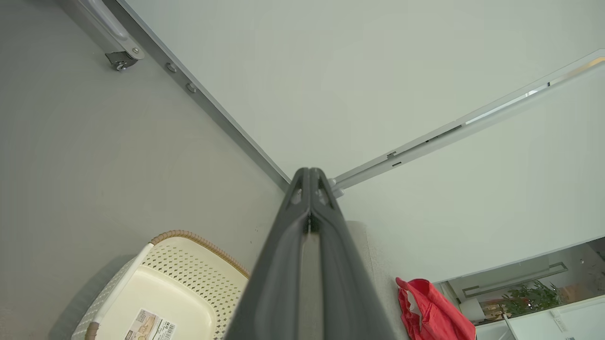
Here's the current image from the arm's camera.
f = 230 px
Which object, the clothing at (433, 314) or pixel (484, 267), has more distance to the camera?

pixel (484, 267)

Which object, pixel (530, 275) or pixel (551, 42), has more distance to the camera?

pixel (530, 275)

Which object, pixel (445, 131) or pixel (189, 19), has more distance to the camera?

pixel (445, 131)

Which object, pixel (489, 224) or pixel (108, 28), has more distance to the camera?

pixel (489, 224)

